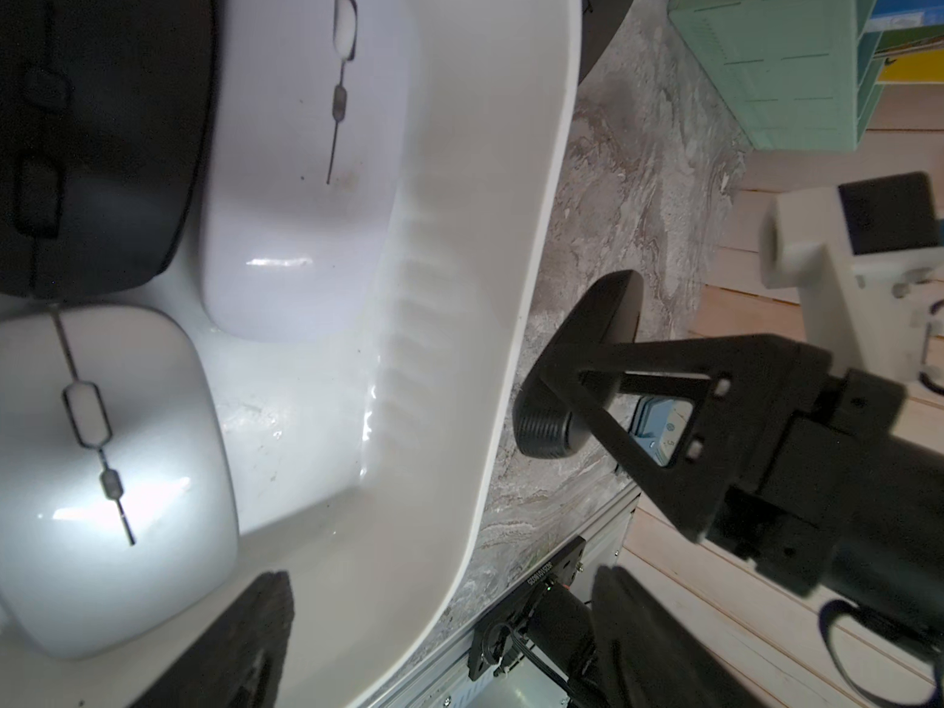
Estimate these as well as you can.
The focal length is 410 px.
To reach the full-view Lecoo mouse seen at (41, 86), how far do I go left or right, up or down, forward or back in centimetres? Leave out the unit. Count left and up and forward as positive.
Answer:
(7.1, 9.5, 2.2)
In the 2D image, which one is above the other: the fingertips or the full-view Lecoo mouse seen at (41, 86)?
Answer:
the full-view Lecoo mouse seen at (41, 86)
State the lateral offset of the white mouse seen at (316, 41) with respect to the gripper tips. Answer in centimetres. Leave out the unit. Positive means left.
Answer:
3.2
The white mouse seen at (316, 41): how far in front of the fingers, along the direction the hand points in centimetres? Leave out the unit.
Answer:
6.5
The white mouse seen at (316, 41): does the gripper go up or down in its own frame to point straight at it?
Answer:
up
